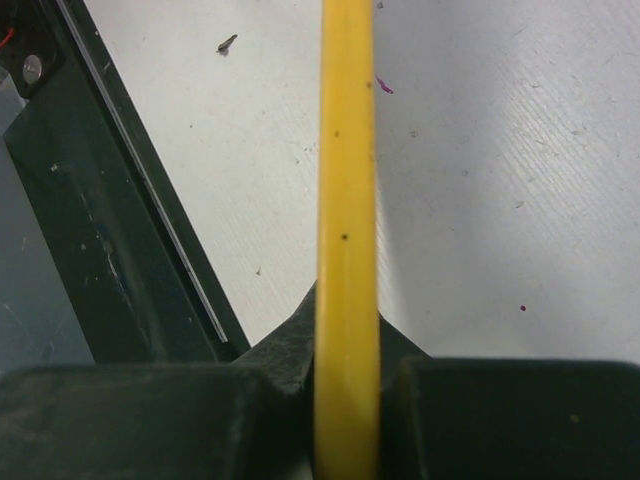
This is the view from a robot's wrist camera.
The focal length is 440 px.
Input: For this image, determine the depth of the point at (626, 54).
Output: 9 inches
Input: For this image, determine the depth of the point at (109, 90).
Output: 17 inches
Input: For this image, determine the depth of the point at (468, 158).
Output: 11 inches
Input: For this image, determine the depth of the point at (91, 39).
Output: 17 inches
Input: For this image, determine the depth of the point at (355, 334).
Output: 3 inches
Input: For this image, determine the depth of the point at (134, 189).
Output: 16 inches
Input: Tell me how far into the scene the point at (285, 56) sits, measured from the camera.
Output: 13 inches
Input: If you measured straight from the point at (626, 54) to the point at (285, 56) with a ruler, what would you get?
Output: 9 inches
